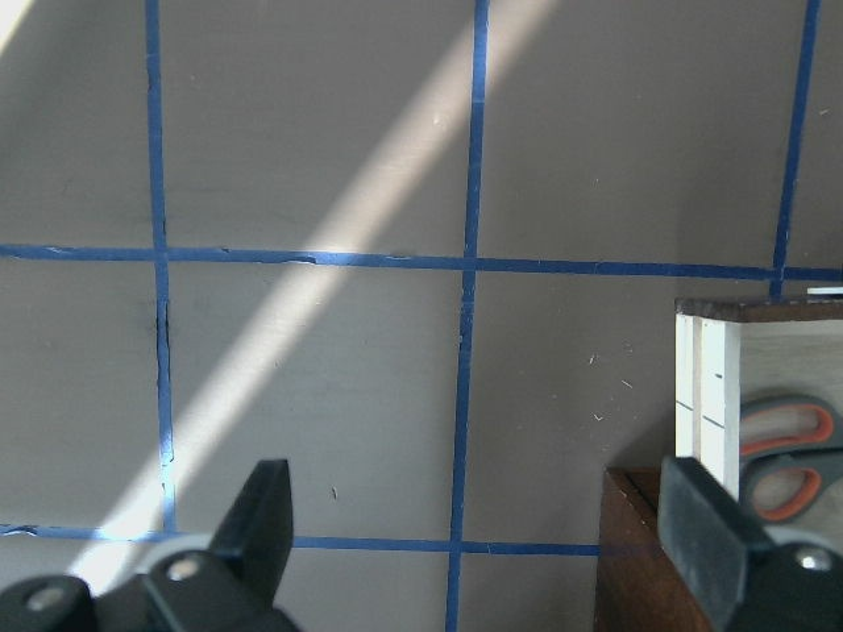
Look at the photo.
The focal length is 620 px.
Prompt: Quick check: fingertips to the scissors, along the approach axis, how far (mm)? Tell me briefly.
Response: Looking down the gripper's axis, the fingertips are behind the scissors by 201 mm.

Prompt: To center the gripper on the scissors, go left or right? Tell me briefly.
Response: Relative to the end effector, the scissors falls on the right.

